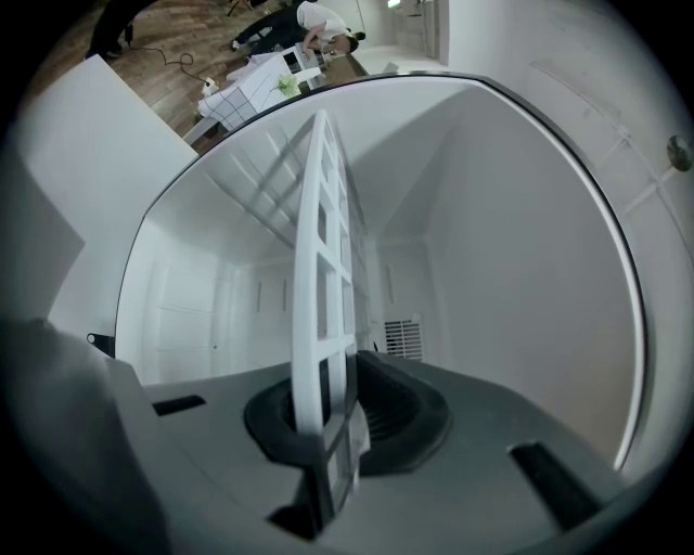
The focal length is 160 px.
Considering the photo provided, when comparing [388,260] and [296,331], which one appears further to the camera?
[388,260]

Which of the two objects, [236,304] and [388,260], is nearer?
[388,260]

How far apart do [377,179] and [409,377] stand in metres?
0.159

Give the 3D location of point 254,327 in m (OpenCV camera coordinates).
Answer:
(-0.176, 0.102, 0.270)

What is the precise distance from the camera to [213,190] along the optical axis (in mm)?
148

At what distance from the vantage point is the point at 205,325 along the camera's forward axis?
0.246 m

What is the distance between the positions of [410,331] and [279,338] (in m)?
0.209

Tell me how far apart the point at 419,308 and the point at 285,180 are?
0.739ft

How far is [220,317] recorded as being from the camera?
0.892 feet

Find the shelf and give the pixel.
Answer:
(322, 272)

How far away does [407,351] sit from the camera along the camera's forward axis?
0.199 m

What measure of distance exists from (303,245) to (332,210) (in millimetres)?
46

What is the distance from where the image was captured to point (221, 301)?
28.1 cm

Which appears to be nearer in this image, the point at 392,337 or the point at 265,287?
the point at 392,337

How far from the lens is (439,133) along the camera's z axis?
0.313 feet

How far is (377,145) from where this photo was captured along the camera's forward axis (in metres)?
0.112

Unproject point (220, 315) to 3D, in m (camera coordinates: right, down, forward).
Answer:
(-0.258, 0.087, 0.273)

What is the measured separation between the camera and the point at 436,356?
7.37 inches
